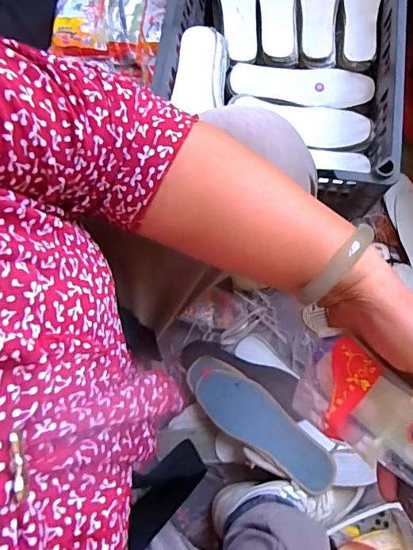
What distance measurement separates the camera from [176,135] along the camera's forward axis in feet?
0.978

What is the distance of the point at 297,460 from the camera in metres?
0.728

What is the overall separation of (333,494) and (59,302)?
0.623 metres

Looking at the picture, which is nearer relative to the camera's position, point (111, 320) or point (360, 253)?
point (360, 253)

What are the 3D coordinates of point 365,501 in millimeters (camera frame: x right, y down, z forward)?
(263, 360, 760)

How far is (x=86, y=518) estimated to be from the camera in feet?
0.912

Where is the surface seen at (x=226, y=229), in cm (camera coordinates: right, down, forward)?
(1.4, -3.2, 29.4)

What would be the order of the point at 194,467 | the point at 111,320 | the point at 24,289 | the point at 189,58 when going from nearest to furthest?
the point at 24,289
the point at 111,320
the point at 194,467
the point at 189,58

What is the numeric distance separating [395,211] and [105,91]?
2.127 ft

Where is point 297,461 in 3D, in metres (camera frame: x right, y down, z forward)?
(0.147, 0.280, 0.728)

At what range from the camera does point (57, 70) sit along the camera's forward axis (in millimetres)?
268

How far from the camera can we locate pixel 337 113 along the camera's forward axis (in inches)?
25.57

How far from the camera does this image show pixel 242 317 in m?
0.800

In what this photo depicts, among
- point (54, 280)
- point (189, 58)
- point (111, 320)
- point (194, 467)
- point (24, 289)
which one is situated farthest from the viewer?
point (189, 58)

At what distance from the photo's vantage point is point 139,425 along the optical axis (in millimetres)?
331

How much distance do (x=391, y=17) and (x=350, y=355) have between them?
572mm

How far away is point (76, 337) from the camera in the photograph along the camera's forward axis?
28.8 cm

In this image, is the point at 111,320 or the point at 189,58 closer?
the point at 111,320

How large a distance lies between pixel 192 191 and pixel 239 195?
0.103ft

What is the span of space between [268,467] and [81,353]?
52.7 centimetres

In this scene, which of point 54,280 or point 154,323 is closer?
point 54,280

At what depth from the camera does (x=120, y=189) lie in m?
0.309

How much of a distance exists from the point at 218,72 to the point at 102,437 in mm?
573
